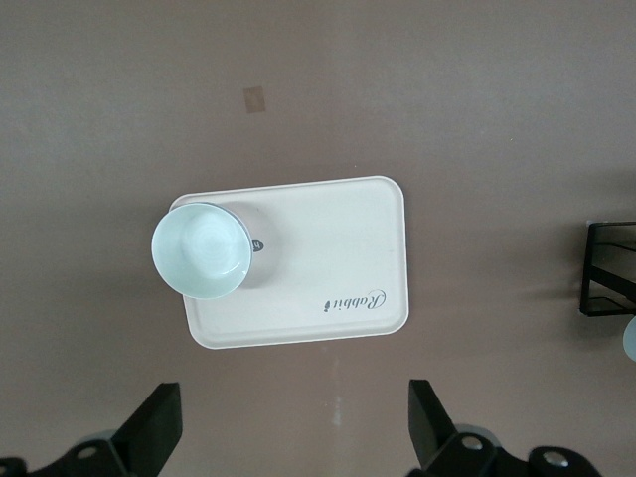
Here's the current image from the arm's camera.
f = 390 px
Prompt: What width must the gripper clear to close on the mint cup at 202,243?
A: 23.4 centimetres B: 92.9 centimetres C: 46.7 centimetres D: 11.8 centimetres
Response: D: 11.8 centimetres

